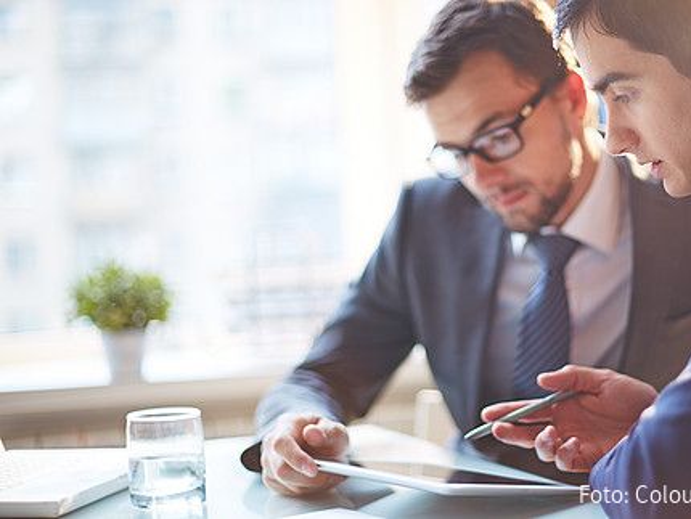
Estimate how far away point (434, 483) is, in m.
1.316
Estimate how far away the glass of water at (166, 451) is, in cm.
129.3
